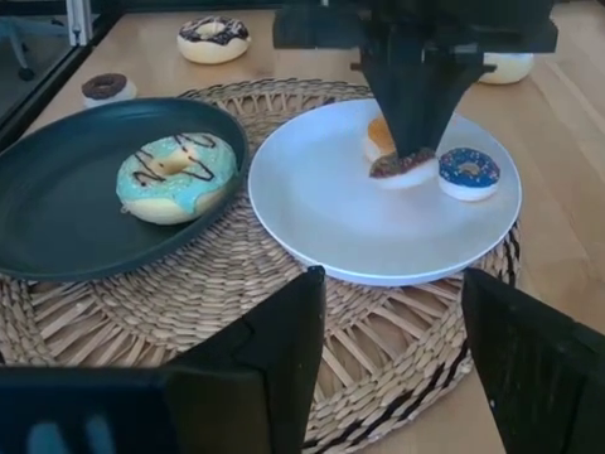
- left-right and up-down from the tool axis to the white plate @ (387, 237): 0.8 centimeters right; 5.1 centimeters down
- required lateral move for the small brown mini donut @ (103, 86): left
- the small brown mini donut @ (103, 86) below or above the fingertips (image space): above
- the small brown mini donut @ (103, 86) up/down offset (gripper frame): 4.3 centimeters up
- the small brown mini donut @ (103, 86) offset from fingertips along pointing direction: 33.1 centimeters
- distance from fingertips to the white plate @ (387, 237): 17.2 centimeters
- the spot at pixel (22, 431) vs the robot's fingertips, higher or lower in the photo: lower
